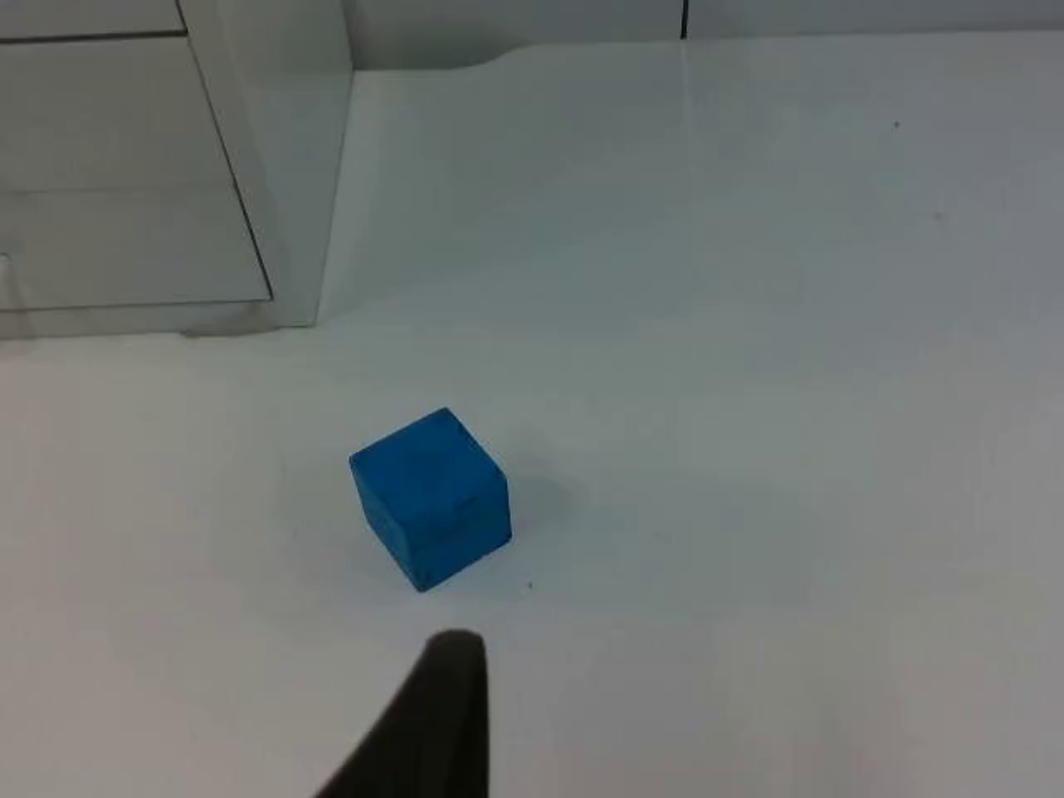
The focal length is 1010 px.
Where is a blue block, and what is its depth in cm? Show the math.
Position in the image: (429, 496)
Endpoints: (396, 431), (474, 561)
Size in pixels = √((474 - 396)² + (561 - 431)²) = 152 px
True size ≈ 6.7 cm
Depth = focal length × true size / size in pixels = 1010 × 6.7 / 152 = 44.5 cm
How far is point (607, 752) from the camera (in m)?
0.395
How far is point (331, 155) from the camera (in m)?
0.620
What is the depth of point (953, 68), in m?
0.685
